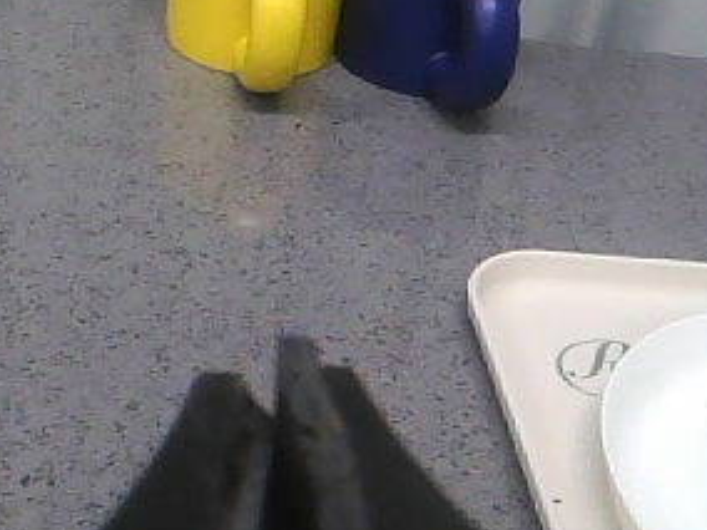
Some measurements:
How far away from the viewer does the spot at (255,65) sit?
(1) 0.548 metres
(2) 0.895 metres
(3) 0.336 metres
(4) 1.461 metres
1
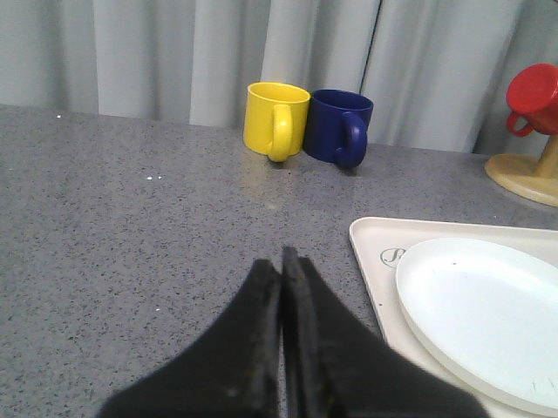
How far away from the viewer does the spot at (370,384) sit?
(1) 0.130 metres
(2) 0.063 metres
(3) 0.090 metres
2
